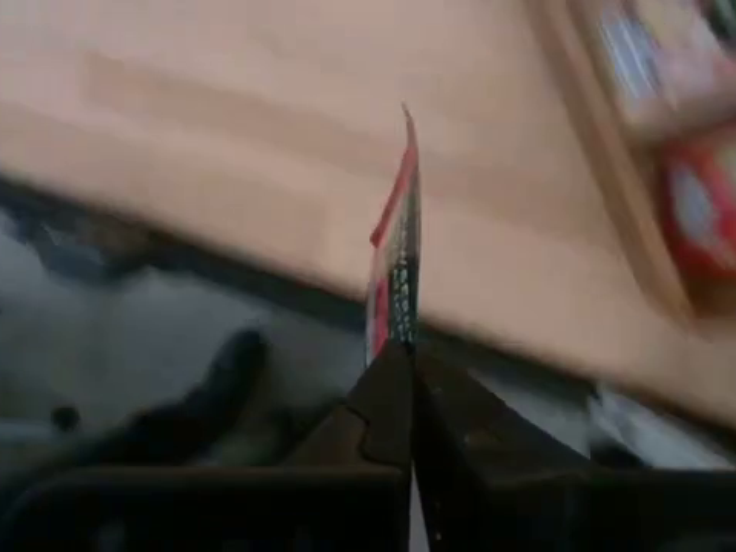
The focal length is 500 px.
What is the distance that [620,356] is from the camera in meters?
0.292

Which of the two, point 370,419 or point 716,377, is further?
point 716,377

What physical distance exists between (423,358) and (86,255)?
10.02 inches

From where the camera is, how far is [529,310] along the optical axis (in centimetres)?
29.5

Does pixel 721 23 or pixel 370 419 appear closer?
pixel 370 419

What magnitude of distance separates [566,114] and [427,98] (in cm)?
7.5

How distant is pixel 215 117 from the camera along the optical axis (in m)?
0.302

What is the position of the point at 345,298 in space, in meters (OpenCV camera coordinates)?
(-0.014, 0.014, 0.314)

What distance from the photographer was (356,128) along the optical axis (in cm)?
28.7

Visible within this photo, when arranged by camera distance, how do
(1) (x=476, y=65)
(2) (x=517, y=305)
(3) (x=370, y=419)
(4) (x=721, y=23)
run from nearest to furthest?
1. (3) (x=370, y=419)
2. (4) (x=721, y=23)
3. (1) (x=476, y=65)
4. (2) (x=517, y=305)

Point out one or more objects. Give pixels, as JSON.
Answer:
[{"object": "red tea packet", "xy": [394, 230]}]

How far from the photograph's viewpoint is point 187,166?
1.026 feet

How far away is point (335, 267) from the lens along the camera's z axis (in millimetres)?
311

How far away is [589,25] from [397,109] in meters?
0.106

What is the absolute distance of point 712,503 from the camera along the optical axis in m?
0.035

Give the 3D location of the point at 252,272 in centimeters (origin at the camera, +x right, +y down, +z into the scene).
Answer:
(-7.5, -0.2, 32.0)

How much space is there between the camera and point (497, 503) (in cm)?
5.3

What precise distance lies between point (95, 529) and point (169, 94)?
0.314m
